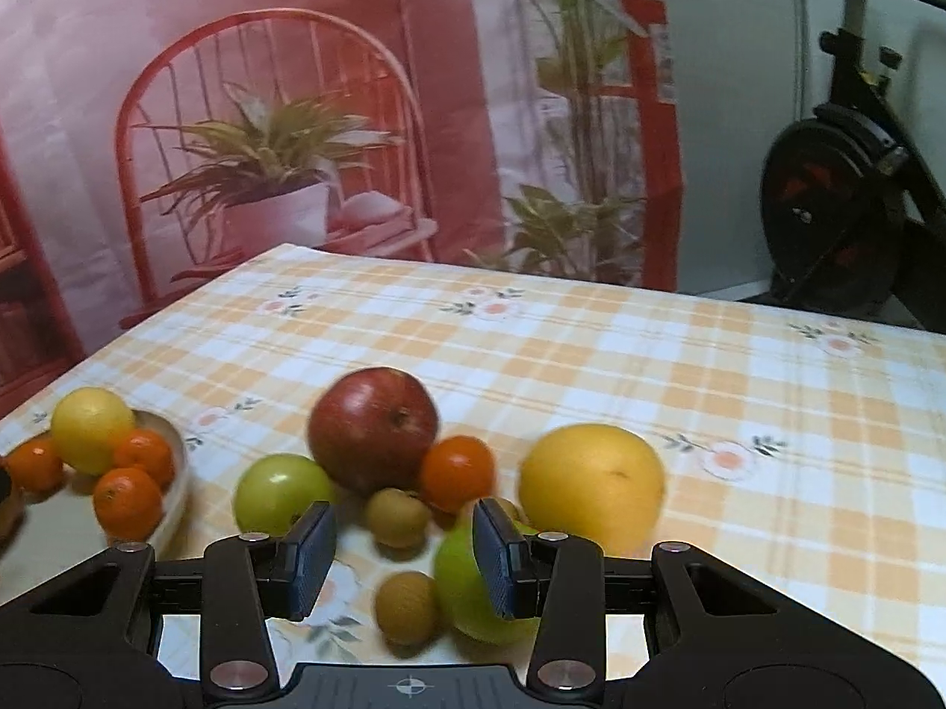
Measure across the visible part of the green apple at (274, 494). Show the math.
True size ≈ 4.6 cm
Endpoints: (234, 521), (319, 465)
Apparent size = √((319 − 234)² + (521 − 465)²) = 102 px
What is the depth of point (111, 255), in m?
0.642
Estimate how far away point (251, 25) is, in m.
0.570
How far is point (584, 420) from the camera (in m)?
0.296
